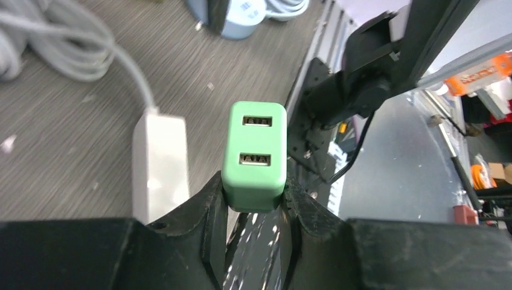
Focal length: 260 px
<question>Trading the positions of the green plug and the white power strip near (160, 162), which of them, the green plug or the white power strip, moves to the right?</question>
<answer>The white power strip.</answer>
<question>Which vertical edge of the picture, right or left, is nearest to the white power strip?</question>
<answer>Left.</answer>
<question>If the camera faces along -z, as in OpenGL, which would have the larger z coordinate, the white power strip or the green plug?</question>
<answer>The green plug.</answer>
